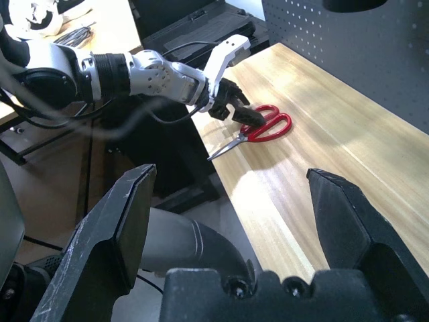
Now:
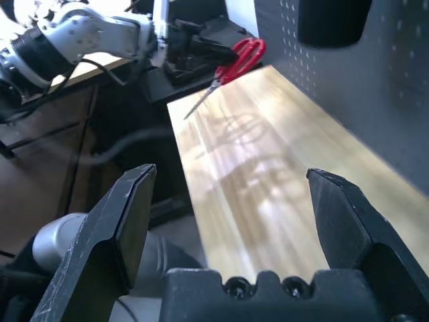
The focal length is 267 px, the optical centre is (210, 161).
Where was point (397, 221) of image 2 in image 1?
out of view
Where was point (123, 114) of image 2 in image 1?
[134, 108]
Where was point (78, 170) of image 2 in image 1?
[91, 168]
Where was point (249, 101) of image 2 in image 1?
[263, 80]
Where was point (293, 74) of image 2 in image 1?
[305, 48]
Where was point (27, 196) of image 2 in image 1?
[45, 199]
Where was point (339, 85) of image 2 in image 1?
[357, 52]
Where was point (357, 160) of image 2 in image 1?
[382, 125]
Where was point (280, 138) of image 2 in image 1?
[301, 112]
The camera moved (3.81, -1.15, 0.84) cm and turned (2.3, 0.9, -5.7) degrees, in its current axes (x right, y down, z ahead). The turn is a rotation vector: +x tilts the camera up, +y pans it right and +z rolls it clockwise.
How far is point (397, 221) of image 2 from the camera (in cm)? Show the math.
In image 1: out of view, so can't triangulate
Estimated depth ≈ 32.2 cm
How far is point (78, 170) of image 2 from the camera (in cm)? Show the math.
In image 1: (91, 168)
Lens distortion: small
Without the rotation = (91, 168) rotated by (-2.3, -0.9, 5.7) degrees = (85, 167)
Disparity in x = 85 - 78 = 7 px, too small to triangulate
Estimated depth ≈ 158.7 cm
